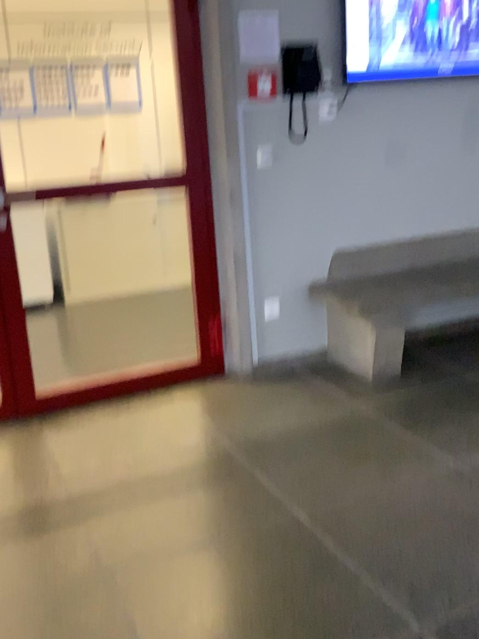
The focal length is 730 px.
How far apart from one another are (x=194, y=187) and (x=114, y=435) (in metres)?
1.29

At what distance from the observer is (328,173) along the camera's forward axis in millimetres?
3862

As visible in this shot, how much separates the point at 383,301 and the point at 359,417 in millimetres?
636

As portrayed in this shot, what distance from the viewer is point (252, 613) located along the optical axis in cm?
207

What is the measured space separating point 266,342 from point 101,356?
3.38 feet

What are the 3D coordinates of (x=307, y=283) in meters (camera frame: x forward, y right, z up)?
(3.97, 0.37, 0.19)

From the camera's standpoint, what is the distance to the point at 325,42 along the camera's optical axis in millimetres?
3667

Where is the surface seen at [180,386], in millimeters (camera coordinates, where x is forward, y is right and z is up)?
(3759, -300, -342)

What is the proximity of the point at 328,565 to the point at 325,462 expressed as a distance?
66 centimetres

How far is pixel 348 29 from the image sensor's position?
3644 mm

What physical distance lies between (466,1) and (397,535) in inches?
114

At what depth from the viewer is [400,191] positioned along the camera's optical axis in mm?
4073

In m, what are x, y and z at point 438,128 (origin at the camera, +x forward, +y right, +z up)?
(4.08, 1.12, 1.07)

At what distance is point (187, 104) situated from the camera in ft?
11.7

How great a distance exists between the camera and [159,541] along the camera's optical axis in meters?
2.44

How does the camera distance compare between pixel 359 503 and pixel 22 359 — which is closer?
pixel 359 503

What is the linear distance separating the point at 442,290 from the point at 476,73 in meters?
1.28

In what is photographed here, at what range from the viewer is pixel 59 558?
7.79 ft

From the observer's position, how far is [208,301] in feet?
12.6
